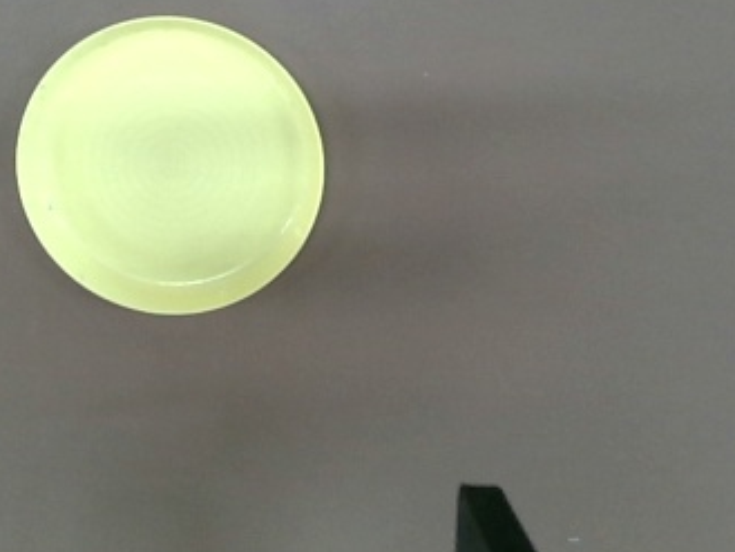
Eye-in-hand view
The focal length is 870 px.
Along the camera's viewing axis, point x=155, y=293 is 21.5 in out.
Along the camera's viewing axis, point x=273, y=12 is 19.6 in out.
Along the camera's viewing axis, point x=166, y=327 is 22.2 in out.
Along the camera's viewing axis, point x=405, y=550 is 25.3 in out.
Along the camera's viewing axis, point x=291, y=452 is 23.9 in out.
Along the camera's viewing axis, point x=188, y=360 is 22.6 in out.
